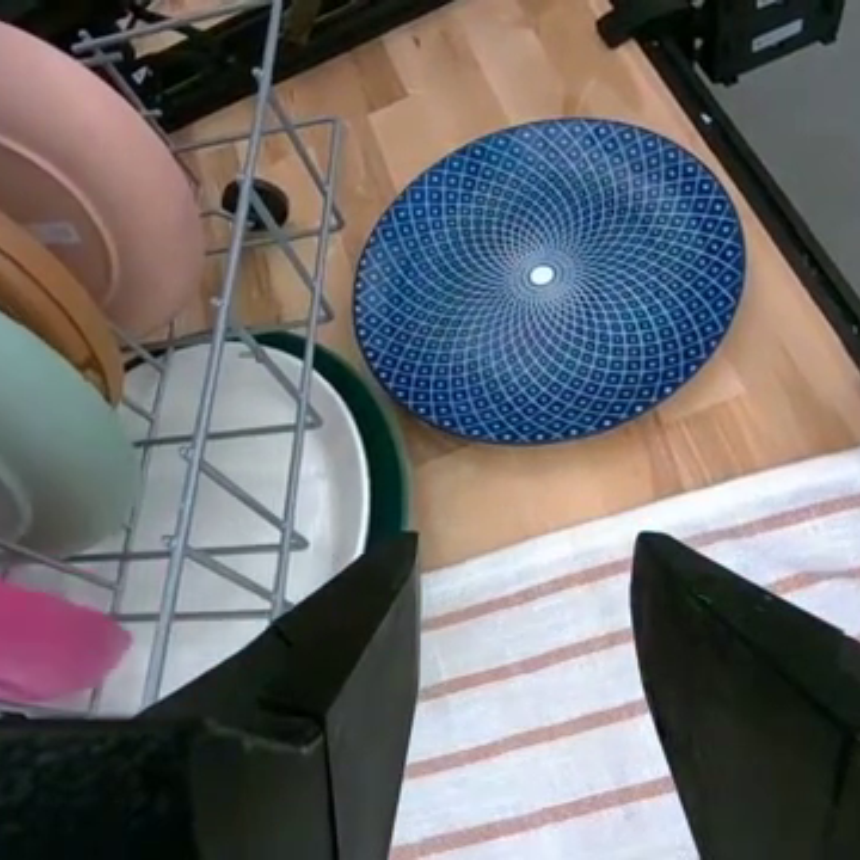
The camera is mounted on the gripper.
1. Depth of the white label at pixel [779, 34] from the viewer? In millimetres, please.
677 mm
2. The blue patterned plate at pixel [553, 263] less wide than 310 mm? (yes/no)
Yes
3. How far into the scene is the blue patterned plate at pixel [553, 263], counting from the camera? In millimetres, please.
439 mm
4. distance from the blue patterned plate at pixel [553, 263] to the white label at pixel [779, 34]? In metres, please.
0.424 m
